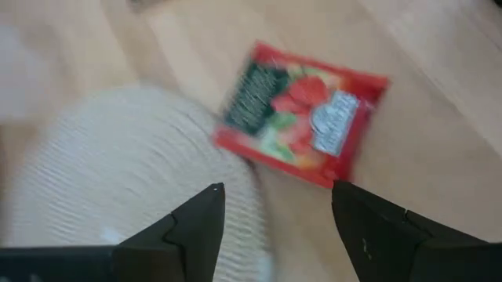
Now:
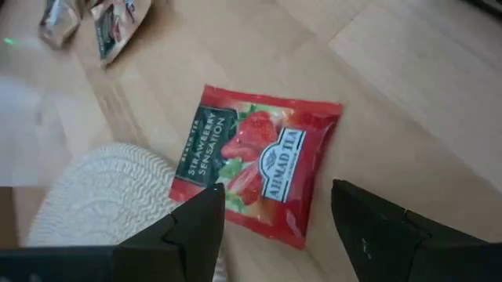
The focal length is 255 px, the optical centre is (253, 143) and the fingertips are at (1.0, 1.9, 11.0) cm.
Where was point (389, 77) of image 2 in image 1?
[434, 64]
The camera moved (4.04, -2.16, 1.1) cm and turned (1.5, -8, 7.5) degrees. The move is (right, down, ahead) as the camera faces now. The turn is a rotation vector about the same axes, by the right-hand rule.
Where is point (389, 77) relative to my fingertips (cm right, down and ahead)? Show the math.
Same point in image 1: (434, 64)
Lens distortion: small
Without the rotation = (434, 64) rotated by (-1.5, 8, -7.5) degrees = (478, 35)
Parallax in x = 478 - 389 = 89 px
Pixels from centre = 478 - 253 = 225 px
Depth = (focal length * move right - pixels from centre * move ahead) / parallax = (255 * 4.04 - 225 * 1.1) / 89 = (1030.2 - 247.5) / 89 = 782.7 / 89 = 8.8 cm
Right of the camera = (x - centre x) * depth / focal length = (389 - 253) * 8.8 / 255 = 4.7 cm
Down from the camera = (y - centre y) * depth / focal length = (77 - 143) * 8.8 / 255 = -2.3 cm
Offset = (right, down, depth) - fingertips = (4.7, -2.3, 8.8) - (1.0, 1.9, 11.0) = (3.7, -4.2, -2.2) cm
Would closing now pinch that exact spot? no
